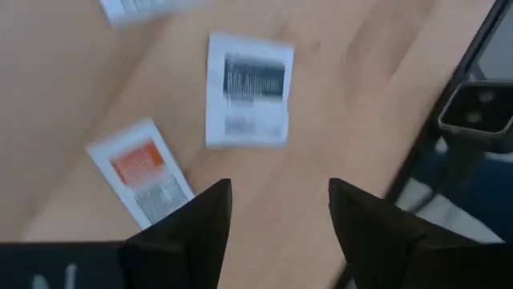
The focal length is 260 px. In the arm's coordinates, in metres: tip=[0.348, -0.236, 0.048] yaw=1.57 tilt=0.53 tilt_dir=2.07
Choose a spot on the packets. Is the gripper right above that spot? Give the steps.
Packets: at (247, 88)
Spot straight below the gripper: (238, 172)
Offset right in the image ~ 0.003 m
Offset up in the image ~ 0.047 m
Image right, in the arm's axes = (cos(yaw), sin(yaw)) = (cos(1.57), sin(1.57)) = (0.001, 1.000)
Image up, in the arm's axes = (-sin(yaw), cos(yaw)) = (-1.000, 0.001)
Move = offset right * image right + offset up * image up = 0.003 * (0.001, 1.000) + 0.047 * (-1.000, 0.001) = (-0.047, 0.003) m
Target = tip + move = (0.348, -0.236) + (-0.047, 0.003) = (0.301, -0.233) m
Distance to move = sqrt((-0.047)**2 + 0.003**2) = 0.047 m
Lined up (within 0.02 m)? 0.047 >= 0.02, so no
